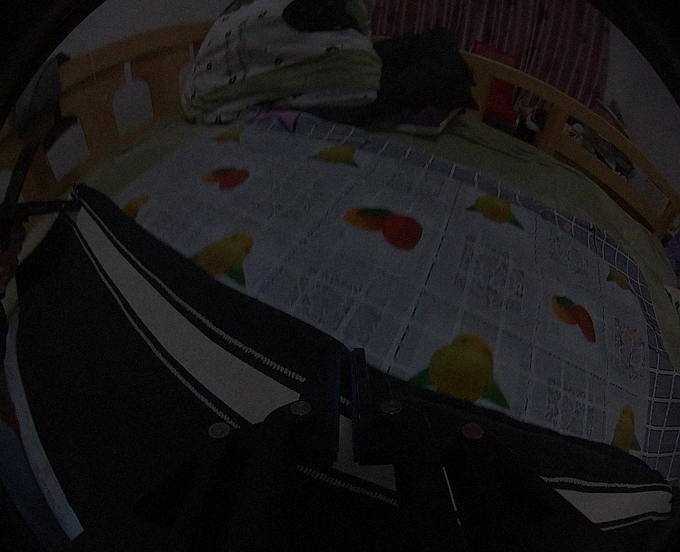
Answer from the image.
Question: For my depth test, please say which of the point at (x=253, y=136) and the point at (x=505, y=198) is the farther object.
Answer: point at (x=253, y=136)

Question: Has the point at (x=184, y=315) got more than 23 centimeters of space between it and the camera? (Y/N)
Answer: N

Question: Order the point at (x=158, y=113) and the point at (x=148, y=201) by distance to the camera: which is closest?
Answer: point at (x=148, y=201)

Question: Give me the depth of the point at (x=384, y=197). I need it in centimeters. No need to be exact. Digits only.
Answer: 30

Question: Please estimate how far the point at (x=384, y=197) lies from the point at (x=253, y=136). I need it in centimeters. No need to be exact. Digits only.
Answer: 31

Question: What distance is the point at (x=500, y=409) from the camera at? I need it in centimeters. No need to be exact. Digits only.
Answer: 16

